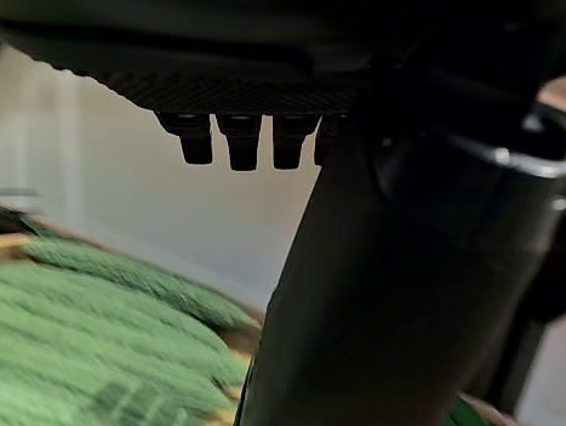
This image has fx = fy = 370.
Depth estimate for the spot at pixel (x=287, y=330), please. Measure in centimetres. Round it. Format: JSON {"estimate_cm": 8}
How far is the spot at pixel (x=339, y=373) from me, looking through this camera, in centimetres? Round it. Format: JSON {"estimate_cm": 7}
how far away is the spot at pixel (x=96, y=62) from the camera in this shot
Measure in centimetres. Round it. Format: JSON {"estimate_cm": 6}
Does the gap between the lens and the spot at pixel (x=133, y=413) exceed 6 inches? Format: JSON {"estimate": true}
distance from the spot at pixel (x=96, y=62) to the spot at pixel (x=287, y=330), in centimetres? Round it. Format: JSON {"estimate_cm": 6}
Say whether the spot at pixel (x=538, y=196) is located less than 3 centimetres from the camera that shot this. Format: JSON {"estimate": false}
